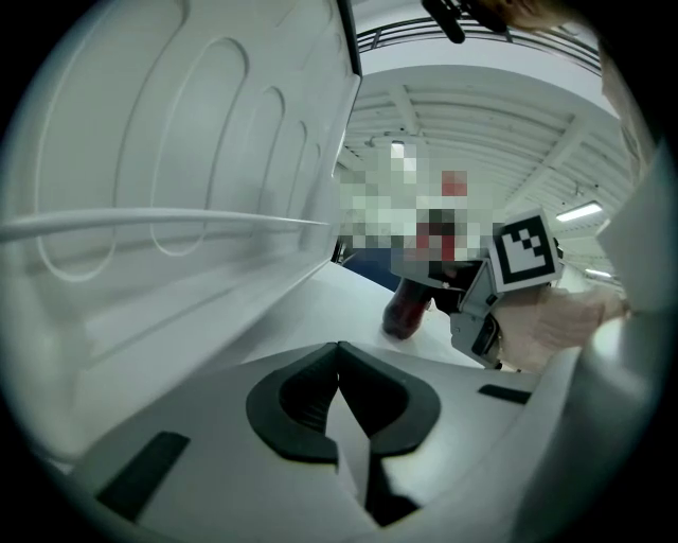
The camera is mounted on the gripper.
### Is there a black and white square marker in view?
Yes, there is a black and white square marker on the right side.

### how far away is the bottle seen at (408, 313) from the camera in this shot
In metres, please.
~0.209 m

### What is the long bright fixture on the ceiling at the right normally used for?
Lighting the room

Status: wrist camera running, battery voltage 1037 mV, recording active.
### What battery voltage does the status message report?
The reported battery voltage is 1037 mV.

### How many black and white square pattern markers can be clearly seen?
One

